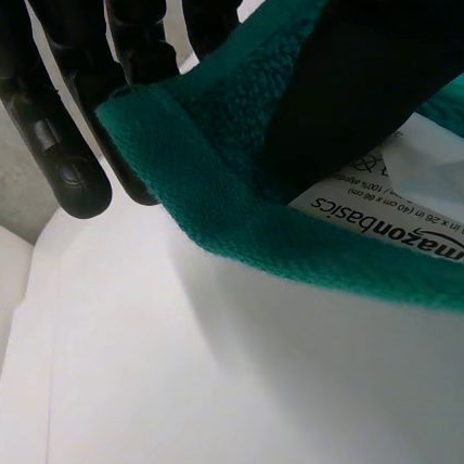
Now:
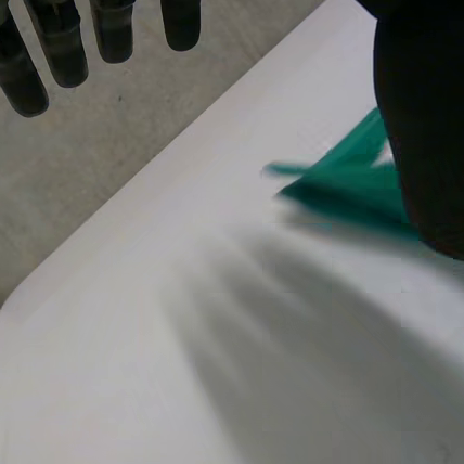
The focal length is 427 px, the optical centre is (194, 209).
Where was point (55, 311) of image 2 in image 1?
[95, 240]
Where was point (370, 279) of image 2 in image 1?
out of view
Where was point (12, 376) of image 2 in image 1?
[52, 321]
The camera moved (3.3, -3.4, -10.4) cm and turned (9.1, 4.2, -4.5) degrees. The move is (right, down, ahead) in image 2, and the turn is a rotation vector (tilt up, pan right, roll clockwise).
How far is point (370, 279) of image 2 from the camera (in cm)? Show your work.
Same point in image 1: out of view, so can't triangulate
Depth by eye ~ 21.5 cm
